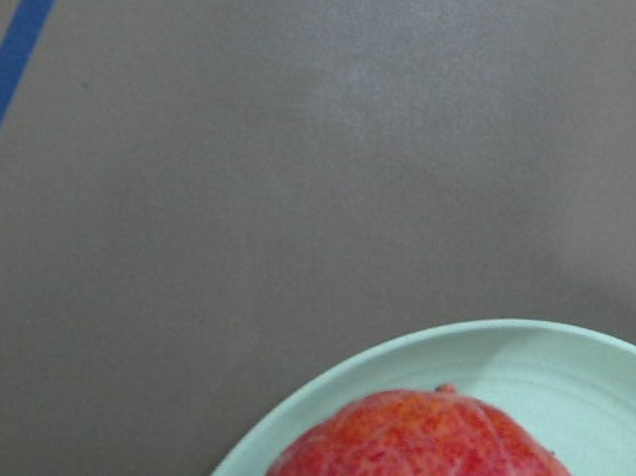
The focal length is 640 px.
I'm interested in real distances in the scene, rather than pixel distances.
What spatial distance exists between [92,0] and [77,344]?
0.386 ft

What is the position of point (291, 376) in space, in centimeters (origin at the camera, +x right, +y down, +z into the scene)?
(-0.9, 4.8, 22.6)

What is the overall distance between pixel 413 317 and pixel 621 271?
0.084m

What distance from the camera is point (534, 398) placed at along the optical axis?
222 millimetres

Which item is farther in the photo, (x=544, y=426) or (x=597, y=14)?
(x=597, y=14)

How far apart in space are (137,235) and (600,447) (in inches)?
7.07

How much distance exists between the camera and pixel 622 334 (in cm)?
23.8

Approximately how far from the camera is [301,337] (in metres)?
0.227

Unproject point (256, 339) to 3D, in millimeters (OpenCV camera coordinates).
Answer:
(-21, 35, 226)

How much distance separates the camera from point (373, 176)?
9.28 inches

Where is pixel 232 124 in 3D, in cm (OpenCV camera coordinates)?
(-3.0, -4.0, 23.1)

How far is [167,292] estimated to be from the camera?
0.735 ft

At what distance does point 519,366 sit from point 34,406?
0.531ft

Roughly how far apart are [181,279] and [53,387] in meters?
0.053

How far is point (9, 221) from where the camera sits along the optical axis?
0.220 meters

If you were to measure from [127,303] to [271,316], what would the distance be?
48 mm

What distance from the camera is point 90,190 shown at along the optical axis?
22.3cm

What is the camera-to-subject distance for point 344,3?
237mm

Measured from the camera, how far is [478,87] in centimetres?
24.2

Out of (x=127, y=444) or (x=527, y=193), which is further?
(x=527, y=193)
